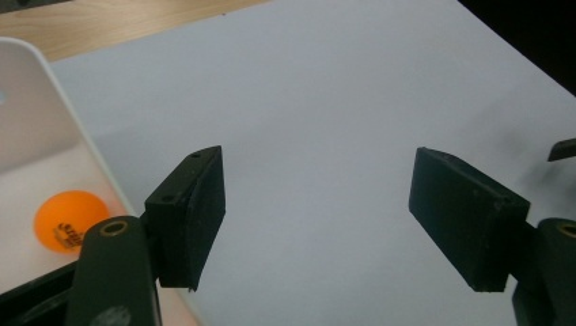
Q: Does the ball @ (69, 220) lie beyond 8cm of the camera?
A: yes
Q: Does the spot at pixel (61, 137) lie beyond 40cm of the camera?
A: no
Q: Does the spot at pixel (50, 284) lie beyond 4cm of the camera?
A: yes
Q: Does the spot at pixel (31, 194) lie beyond 11cm of the camera?
A: yes
Q: Does the spot at pixel (455, 82) lie beyond 20cm of the camera?
A: yes
